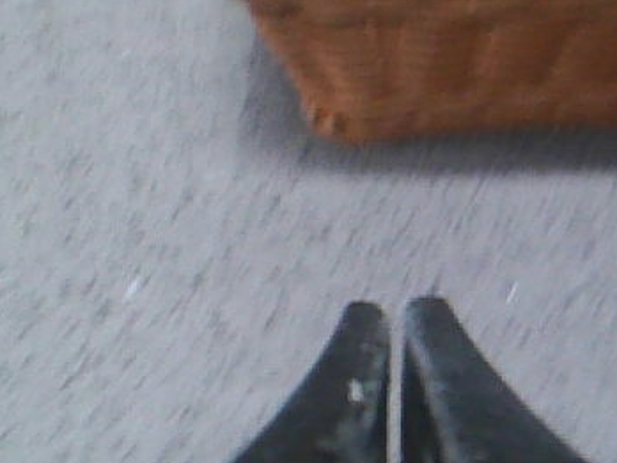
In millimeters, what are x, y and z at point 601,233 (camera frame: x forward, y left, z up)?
(213, -73, -1)

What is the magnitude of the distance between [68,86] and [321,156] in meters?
0.09

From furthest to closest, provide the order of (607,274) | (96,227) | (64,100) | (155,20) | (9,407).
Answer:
(155,20)
(64,100)
(96,227)
(607,274)
(9,407)

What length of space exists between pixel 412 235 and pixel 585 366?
0.06 m

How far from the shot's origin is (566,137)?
0.25 m

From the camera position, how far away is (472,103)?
0.23 meters

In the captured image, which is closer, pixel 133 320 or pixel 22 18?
pixel 133 320

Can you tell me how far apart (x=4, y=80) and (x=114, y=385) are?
0.14 m

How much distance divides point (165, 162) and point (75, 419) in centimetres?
8.7

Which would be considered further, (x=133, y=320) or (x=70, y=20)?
(x=70, y=20)

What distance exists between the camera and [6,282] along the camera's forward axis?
0.686ft

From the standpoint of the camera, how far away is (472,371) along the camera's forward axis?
93 mm

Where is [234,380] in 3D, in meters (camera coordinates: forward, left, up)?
(0.183, 0.015, -0.030)

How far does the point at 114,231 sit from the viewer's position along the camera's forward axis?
0.728 ft

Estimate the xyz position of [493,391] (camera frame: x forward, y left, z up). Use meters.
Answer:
(0.090, -0.019, -0.016)

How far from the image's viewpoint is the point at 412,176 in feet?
0.77

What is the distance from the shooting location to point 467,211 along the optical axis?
223 mm

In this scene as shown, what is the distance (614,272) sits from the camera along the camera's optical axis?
203mm

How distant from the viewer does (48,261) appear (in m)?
0.21

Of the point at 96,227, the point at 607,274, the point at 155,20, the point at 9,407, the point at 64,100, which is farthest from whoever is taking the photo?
the point at 155,20

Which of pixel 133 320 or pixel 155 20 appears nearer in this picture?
pixel 133 320

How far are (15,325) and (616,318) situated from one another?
13.1 cm

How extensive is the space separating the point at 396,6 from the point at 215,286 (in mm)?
76
